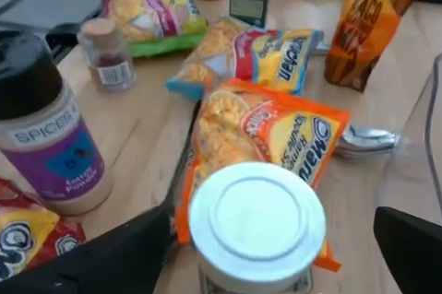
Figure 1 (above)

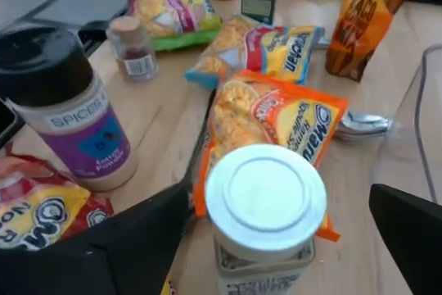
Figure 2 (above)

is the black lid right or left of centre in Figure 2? left
